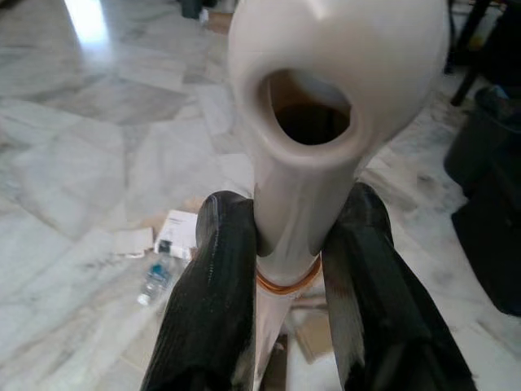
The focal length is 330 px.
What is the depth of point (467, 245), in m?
0.97
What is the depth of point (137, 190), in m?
1.04
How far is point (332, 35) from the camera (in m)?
0.07
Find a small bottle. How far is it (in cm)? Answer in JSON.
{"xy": [158, 276], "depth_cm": 81.8}
